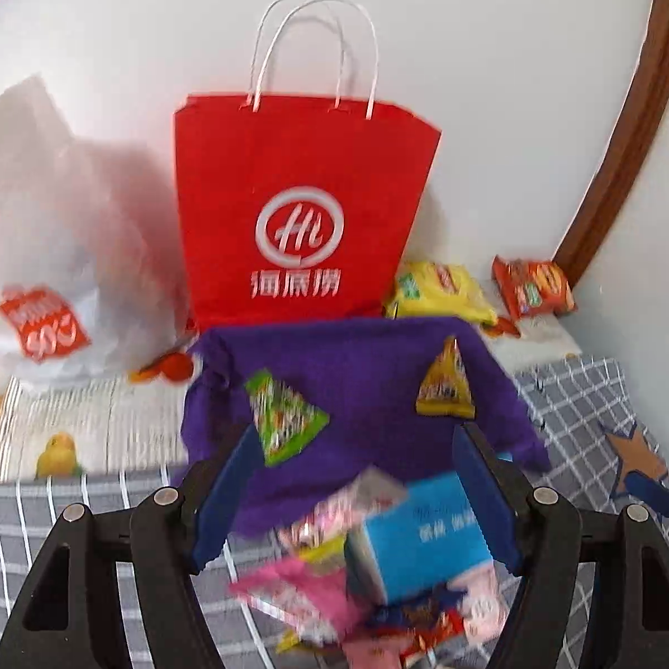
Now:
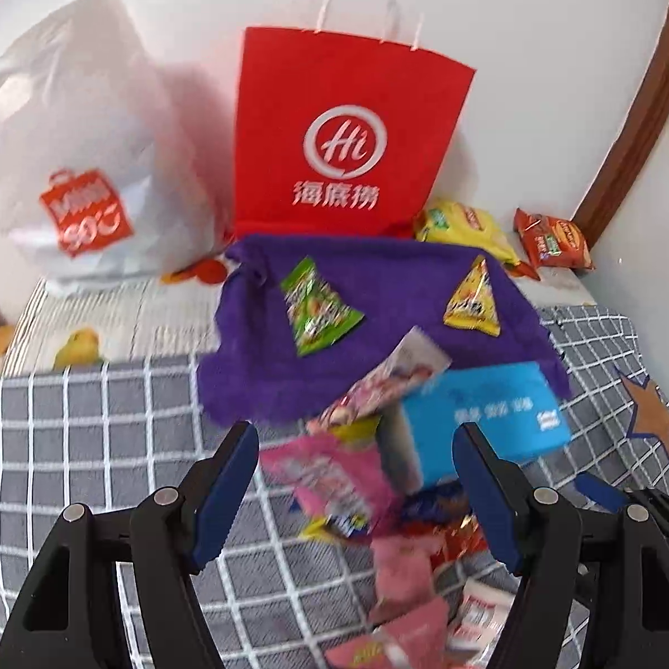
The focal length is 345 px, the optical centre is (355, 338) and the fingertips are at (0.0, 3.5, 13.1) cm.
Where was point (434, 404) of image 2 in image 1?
[397, 524]
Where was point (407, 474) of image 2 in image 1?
[374, 587]
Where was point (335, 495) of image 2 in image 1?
[302, 622]
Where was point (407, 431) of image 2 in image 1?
[371, 552]
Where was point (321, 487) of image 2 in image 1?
[290, 616]
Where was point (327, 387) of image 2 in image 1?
[293, 508]
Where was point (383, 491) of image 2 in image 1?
[347, 614]
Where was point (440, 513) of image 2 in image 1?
[406, 621]
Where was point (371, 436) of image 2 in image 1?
[339, 554]
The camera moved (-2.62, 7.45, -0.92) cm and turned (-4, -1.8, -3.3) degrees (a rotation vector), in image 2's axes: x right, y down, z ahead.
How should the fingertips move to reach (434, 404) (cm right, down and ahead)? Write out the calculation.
Match in image 1: (397, 524)
Lens distortion: too large to triangulate
Depth ≈ 24.2 cm
Right of the camera ≈ 5.8 cm
Down from the camera ≈ 4.8 cm
Offset = (right, down, depth) − fingertips = (5.8, 4.8, 24.2) − (0.0, 3.5, 13.1) = (5.8, 1.3, 11.1) cm
Between the fingers? no
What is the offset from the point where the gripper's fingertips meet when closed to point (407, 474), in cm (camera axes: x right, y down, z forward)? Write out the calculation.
Match in image 1: (374, 587)
Lens distortion: too large to triangulate
Depth ≈ 22.5 cm
Right of the camera ≈ 3.7 cm
Down from the camera ≈ 9.5 cm
Offset = (right, down, depth) − fingertips = (3.7, 9.5, 22.5) − (0.0, 3.5, 13.1) = (3.7, 6.0, 9.4) cm
Between the fingers? no
